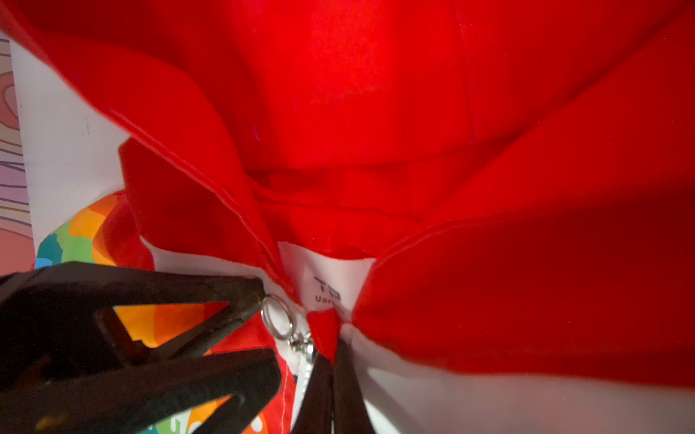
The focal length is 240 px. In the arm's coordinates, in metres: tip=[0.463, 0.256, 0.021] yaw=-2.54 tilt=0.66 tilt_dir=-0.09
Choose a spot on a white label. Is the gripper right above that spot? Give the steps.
White label: pixel (329, 279)
Going straight down, the gripper lands at: (339, 354)
Error right in the picture ≈ -0.005 m
Error up in the picture ≈ 0.029 m
Picture right, in the arm's axes = (cos(yaw), sin(yaw)) = (cos(-2.54), sin(-2.54)) = (-0.824, -0.566)
Picture up, in the arm's axes = (-sin(yaw), cos(yaw)) = (0.566, -0.824)
Move = error right · picture right + error up · picture up = -0.005 · (-0.824, -0.566) + 0.029 · (0.566, -0.824) = (0.021, -0.021) m
Target = tip + move = (0.463, 0.256) + (0.021, -0.021) = (0.484, 0.235) m
Length of the move = √(0.021² + (-0.021)²) = 0.030 m
Lined up (within 0.02 m)? 0.030 ≥ 0.02, so no
